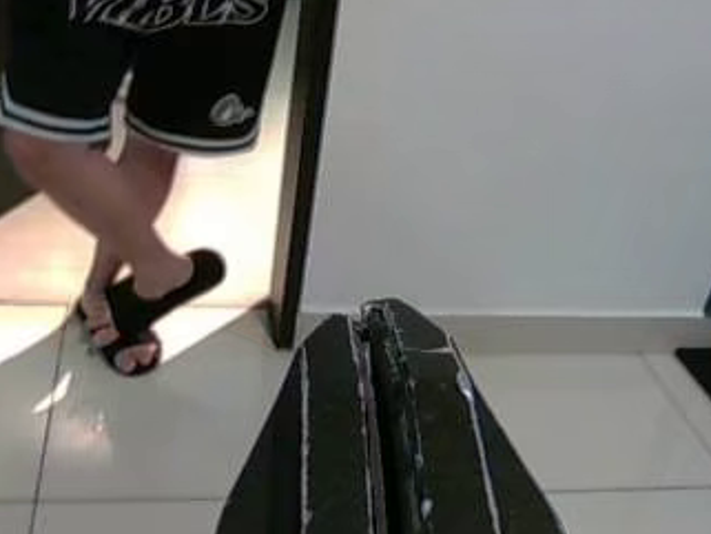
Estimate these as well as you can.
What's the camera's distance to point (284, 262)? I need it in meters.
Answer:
Maybe 1.41 metres.
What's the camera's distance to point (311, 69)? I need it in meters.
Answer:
Maybe 1.25 metres.
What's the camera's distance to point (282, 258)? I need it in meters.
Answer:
Maybe 1.41 metres.
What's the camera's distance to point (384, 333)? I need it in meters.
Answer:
Maybe 0.10 metres.
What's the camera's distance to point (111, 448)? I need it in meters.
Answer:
Maybe 1.25 metres.
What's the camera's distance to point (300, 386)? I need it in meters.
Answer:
Maybe 0.09 metres.
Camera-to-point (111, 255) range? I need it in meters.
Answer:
Approximately 1.36 metres.
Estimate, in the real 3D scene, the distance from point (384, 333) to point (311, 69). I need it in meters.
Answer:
Close to 1.19 metres.
